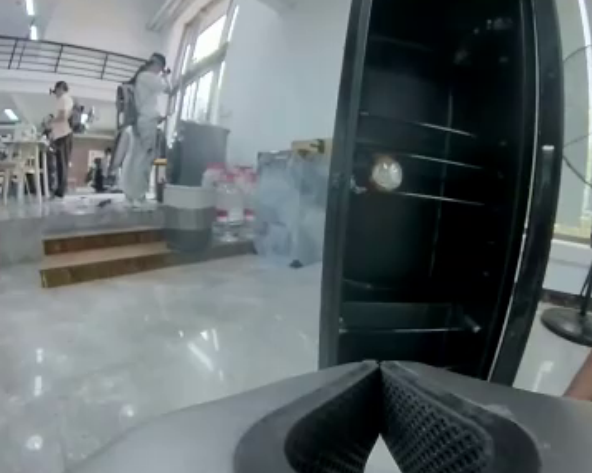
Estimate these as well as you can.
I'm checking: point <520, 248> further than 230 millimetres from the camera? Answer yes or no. Yes
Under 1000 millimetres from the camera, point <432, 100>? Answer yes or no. Yes
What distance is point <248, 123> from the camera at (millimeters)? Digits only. 2986
